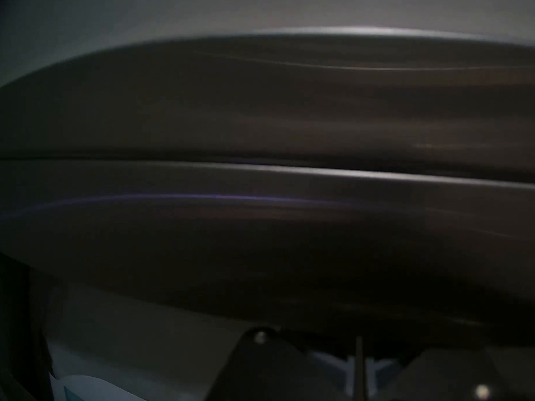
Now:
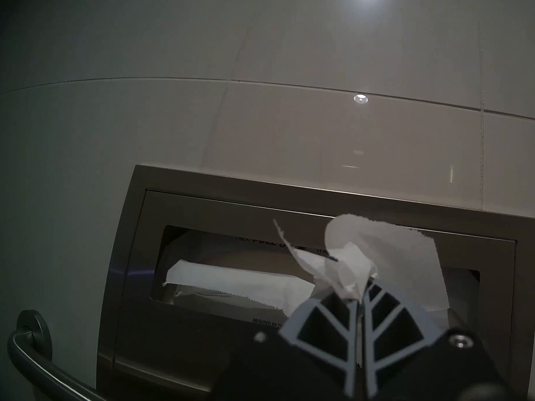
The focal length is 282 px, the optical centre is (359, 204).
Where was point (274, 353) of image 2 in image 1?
on the gripper
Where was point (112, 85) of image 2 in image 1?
out of view
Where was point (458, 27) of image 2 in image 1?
out of view
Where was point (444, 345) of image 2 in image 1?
on the gripper
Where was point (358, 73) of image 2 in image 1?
out of view
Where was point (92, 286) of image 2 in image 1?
out of view
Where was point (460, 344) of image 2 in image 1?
on the gripper
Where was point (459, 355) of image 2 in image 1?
on the gripper
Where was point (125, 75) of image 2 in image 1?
out of view
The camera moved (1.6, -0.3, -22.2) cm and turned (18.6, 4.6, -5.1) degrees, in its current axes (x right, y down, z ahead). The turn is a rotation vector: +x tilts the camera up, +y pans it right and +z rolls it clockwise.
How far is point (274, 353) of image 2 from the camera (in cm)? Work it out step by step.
Match in image 1: it moves with the camera, so can't triangulate
Estimated depth ≈ 7.0 cm
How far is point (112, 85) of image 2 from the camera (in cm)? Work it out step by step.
Match in image 1: out of view, so can't triangulate
Estimated depth ≈ 32.2 cm
